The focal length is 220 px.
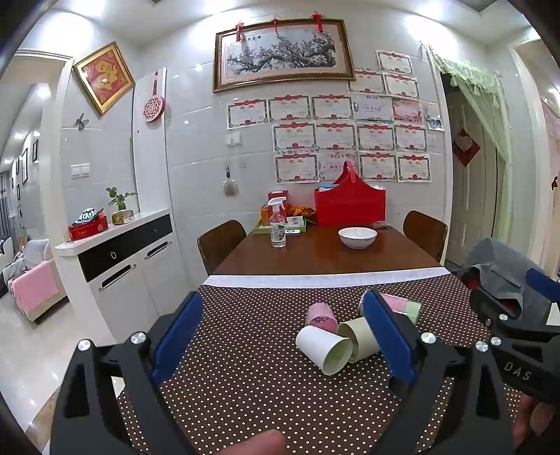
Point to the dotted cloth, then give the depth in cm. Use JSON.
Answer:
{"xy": [245, 385], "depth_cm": 30.0}

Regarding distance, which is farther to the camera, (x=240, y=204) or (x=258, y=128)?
(x=240, y=204)

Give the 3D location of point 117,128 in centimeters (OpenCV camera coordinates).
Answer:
(-129.0, -83.0, 116.5)

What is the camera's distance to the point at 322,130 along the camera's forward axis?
4.119ft

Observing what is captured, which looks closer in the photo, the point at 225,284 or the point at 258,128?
the point at 225,284

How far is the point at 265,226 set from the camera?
1251mm

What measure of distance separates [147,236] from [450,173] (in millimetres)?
2214

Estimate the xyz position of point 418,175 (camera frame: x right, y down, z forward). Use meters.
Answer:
(0.958, -0.415, 1.248)

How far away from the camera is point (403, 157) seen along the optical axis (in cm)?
123.1

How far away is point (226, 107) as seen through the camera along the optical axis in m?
1.27

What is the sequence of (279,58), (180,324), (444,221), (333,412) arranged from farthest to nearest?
(444,221) → (279,58) → (333,412) → (180,324)

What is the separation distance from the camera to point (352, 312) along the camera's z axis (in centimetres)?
47.3

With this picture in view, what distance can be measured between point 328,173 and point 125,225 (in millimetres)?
1311

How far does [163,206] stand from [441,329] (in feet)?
5.87

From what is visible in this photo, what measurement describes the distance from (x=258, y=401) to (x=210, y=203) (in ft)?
4.59

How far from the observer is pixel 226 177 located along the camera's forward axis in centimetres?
141.9

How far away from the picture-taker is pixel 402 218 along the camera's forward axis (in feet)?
4.44

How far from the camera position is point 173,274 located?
1513mm
